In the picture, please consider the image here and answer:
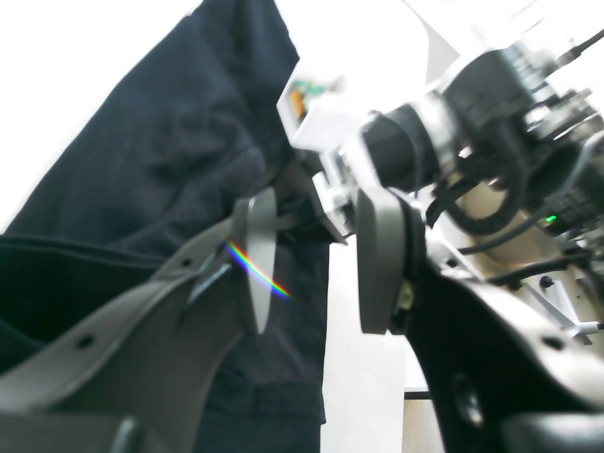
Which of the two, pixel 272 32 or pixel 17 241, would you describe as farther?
pixel 272 32

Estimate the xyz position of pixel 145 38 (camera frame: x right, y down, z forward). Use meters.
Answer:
(-0.118, -0.142, 0.268)

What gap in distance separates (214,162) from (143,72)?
81 millimetres

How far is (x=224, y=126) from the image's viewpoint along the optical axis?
27.9cm

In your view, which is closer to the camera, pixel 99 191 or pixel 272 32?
pixel 99 191

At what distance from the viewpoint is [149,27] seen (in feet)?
0.89

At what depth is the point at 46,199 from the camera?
204 mm

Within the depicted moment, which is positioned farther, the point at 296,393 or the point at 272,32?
the point at 272,32

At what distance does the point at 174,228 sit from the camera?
0.763 ft

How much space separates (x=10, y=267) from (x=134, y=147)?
0.327 ft

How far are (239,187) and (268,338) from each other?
11.4 centimetres

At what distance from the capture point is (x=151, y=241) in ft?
0.73

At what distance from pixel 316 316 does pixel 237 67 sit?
8.76 inches

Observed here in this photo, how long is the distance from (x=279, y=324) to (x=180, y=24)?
0.833 ft

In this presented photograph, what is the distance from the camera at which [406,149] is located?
220mm

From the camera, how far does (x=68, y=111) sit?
0.22 m

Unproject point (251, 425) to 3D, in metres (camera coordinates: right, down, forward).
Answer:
(-0.032, 0.127, 0.219)

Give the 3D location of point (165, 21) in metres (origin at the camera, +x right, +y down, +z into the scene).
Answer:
(-0.108, -0.164, 0.282)

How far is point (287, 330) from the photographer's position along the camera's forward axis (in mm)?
256

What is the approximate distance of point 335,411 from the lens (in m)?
0.26

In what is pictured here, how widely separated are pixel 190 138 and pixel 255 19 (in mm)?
144
